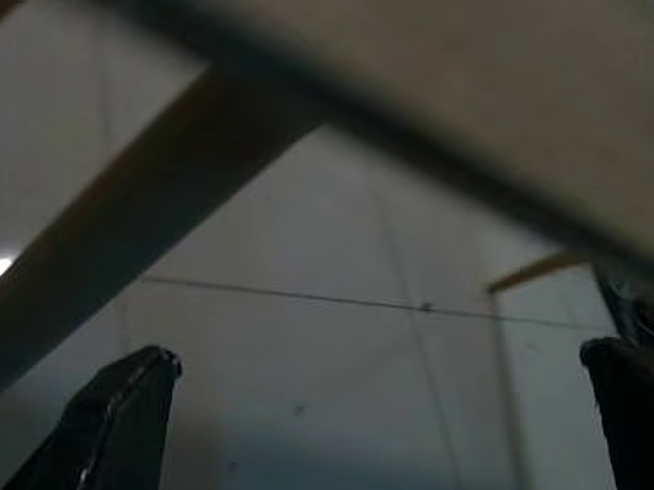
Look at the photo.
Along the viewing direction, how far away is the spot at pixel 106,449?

7.7 centimetres.

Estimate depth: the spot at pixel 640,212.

18.8 centimetres.

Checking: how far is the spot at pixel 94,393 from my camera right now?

9.3 centimetres.

